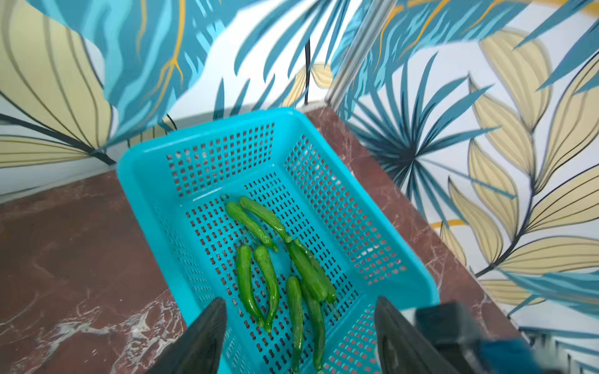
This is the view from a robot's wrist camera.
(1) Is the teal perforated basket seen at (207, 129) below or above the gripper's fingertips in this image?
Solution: above
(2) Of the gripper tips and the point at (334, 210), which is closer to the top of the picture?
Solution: the point at (334, 210)
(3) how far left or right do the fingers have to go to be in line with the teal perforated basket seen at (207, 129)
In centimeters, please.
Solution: 12.0 left
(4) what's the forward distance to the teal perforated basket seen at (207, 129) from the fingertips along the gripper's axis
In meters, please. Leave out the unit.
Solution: 0.216
